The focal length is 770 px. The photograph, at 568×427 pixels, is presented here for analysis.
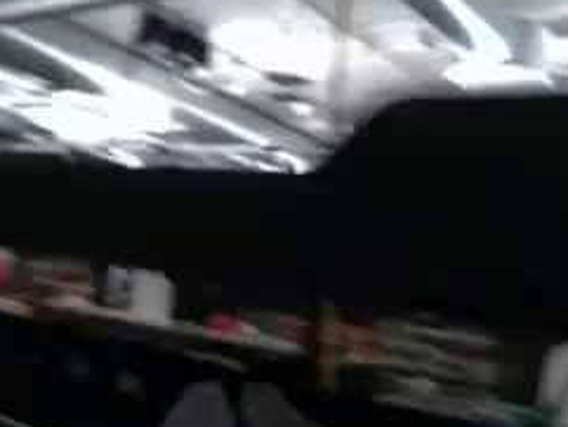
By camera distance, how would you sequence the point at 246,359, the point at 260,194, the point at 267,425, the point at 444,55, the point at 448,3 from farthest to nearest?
1. the point at 444,55
2. the point at 448,3
3. the point at 246,359
4. the point at 260,194
5. the point at 267,425

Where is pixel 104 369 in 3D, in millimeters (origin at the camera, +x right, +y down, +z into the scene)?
(-71, 62, 296)

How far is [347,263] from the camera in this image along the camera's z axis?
0.144 metres

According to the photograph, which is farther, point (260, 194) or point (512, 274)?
point (260, 194)

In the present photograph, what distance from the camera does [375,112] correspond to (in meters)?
0.146

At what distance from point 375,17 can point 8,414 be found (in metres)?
3.852

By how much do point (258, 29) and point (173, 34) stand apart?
0.437 metres

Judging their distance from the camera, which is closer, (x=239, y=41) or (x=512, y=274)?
(x=512, y=274)

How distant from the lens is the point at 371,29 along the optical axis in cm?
405.8

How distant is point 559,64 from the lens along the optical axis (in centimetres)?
402.7

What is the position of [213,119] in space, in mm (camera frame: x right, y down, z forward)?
(-411, -523, 4357)

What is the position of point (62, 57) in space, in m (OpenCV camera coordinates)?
(-1.191, -0.835, 4.055)

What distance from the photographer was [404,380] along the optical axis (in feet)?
0.771

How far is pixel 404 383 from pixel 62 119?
14.134 feet

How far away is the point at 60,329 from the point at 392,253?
0.214 meters

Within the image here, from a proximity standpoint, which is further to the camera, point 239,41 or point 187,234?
point 239,41

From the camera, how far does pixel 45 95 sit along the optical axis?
426.3 centimetres

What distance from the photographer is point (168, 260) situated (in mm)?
166

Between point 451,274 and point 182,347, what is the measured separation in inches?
6.43

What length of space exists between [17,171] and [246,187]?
0.075 meters

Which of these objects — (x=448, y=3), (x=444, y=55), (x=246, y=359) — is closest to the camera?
(x=246, y=359)

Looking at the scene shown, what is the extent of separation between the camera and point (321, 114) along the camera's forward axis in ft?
14.341

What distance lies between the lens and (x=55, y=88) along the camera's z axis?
14.025ft
